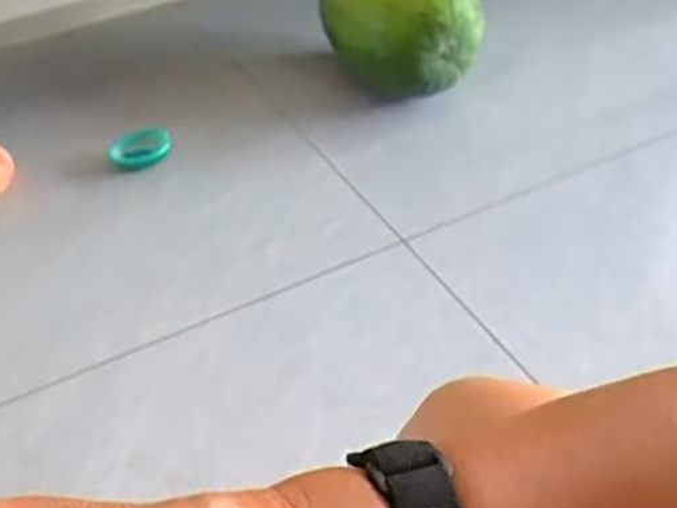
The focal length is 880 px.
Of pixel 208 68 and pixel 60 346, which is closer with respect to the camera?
pixel 60 346

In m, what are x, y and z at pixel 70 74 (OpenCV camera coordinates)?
(-0.448, -0.298, 1.491)

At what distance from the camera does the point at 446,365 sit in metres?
1.033

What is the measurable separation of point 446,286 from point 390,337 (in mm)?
129

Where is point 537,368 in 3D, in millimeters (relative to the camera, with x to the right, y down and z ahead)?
(243, 140, 1060)

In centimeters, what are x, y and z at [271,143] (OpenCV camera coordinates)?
(-10.0, -16.4, 133.4)

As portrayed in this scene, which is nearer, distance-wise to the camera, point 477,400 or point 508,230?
point 477,400

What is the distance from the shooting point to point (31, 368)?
3.502ft

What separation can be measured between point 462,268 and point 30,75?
2.745 feet

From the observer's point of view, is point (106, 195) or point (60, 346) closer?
point (60, 346)

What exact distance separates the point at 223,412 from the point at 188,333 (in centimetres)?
10.7

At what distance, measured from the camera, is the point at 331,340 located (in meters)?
1.019

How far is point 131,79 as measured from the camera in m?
1.490

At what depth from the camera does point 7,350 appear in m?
1.079

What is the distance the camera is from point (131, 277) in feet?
3.742

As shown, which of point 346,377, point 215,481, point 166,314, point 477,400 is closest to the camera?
point 477,400

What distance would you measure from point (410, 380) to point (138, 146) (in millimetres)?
572

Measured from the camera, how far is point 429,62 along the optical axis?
1389mm

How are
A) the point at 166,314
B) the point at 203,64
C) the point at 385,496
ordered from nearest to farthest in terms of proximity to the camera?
the point at 385,496
the point at 166,314
the point at 203,64

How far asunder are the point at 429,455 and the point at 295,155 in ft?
3.503

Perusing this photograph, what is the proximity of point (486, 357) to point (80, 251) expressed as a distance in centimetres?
54.4

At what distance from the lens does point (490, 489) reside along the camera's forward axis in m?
0.286

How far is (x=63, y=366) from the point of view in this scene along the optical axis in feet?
3.546
